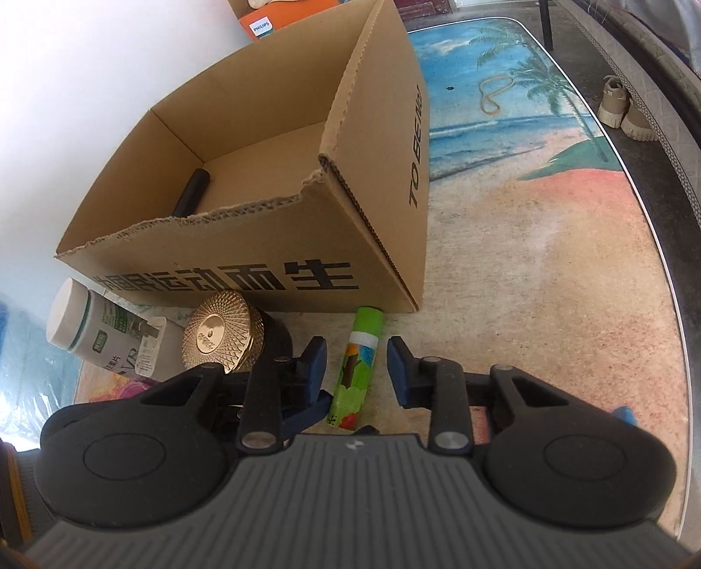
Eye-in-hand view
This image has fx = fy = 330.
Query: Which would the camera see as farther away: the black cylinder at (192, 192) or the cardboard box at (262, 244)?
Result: black cylinder
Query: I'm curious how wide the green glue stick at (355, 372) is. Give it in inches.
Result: 0.6
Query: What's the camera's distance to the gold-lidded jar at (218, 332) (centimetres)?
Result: 16.7
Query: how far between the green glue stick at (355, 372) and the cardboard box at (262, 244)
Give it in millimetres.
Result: 76
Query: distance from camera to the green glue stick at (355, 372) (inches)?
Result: 6.1
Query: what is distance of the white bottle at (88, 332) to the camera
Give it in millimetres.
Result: 167
